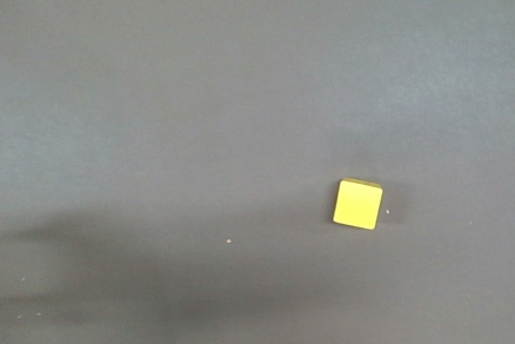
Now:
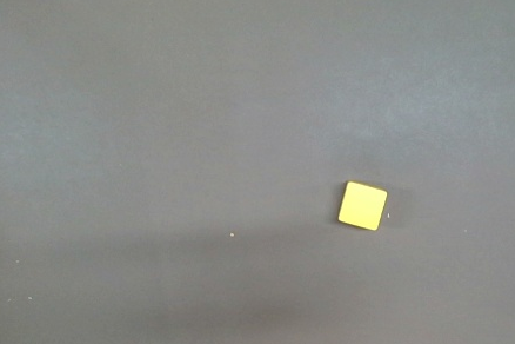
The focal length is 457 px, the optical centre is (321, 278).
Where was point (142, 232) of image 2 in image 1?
[140, 243]
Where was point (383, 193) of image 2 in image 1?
[379, 190]
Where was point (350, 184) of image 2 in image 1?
[344, 182]
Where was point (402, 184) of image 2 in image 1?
[400, 178]
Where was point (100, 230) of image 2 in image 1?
[99, 243]
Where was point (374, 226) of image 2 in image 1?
[371, 225]
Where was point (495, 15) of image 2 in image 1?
out of view
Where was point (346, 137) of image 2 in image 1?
[337, 132]
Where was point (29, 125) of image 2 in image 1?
[21, 143]
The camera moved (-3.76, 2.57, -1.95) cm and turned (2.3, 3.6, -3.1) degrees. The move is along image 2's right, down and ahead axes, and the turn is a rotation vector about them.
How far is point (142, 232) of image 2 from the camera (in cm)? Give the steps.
Same point in image 1: (140, 243)
Lens distortion: small
With the camera's turn undone = (140, 243) rotated by (-2.3, -3.6, 3.1) degrees = (108, 250)
Parallax in x = 108 − 142 = -34 px
Pixels from centre = 108 − 321 = -213 px
Depth = (focal length × move right − pixels from centre × move ahead) ÷ parallax = (457 × (-3.76) − (-213) × (-1.95)) ÷ (-34) = (-1718.32 − 415.35) ÷ (-34) = -2133.67 ÷ (-34) = 62.8 cm
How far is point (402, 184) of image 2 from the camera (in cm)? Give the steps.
Same point in image 1: (400, 178)
Lens distortion: small
With the camera's turn undone = (400, 178) rotated by (-2.3, -3.6, 3.1) degrees = (375, 201)
Parallax in x = 375 − 402 = -27 px
Pixels from centre = 375 − 321 = 54 px
Depth = (focal length × move right − pixels from centre × move ahead) ÷ parallax = (457 × (-3.76) − 54 × (-1.95)) ÷ (-27) = (-1718.32 − (-105.3)) ÷ (-27) = -1613.02 ÷ (-27) = 59.7 cm
